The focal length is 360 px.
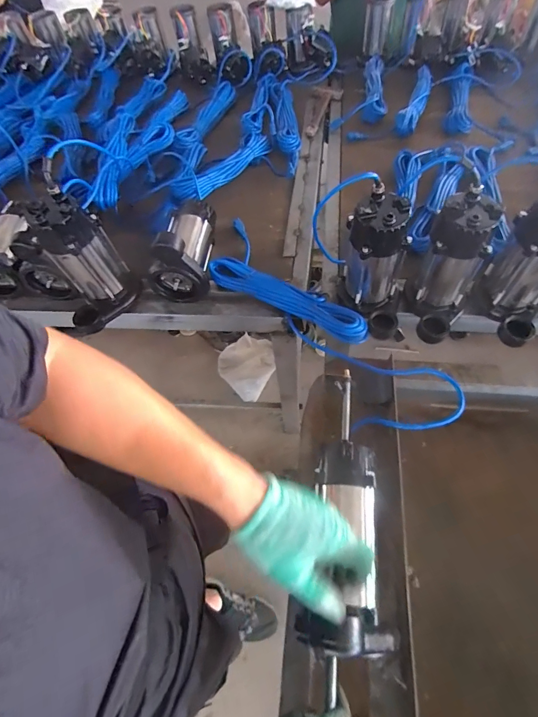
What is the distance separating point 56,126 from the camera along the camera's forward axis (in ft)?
3.73

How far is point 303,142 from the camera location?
997 millimetres

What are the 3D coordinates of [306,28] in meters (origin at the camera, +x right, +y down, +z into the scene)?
(0.120, -1.052, 1.079)

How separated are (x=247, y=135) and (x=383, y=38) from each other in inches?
25.24

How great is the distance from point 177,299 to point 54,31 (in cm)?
121.1

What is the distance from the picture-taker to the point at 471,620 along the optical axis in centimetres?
63.8

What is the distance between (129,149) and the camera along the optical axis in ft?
3.18

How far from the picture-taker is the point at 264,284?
2.392 feet

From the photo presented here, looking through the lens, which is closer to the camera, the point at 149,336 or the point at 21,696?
the point at 21,696

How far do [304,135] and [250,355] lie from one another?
0.78 meters

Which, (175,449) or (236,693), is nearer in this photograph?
(175,449)

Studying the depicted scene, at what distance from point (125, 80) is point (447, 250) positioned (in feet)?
4.72

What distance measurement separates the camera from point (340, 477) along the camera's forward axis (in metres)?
0.49

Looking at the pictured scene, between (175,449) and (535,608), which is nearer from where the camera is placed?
(175,449)

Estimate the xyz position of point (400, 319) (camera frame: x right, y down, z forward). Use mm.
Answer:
(273, -84, 722)

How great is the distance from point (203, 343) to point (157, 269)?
968 millimetres

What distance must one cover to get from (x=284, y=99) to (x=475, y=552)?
4.327 ft

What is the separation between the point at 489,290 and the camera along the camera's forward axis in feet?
2.20

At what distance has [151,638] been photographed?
0.34 meters

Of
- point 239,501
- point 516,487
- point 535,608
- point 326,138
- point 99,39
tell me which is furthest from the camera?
point 99,39

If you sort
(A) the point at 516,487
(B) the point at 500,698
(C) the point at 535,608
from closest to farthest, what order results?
(B) the point at 500,698 < (C) the point at 535,608 < (A) the point at 516,487

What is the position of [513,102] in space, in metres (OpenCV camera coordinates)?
(0.758, -0.797, 1.026)

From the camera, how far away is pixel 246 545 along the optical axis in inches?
13.16
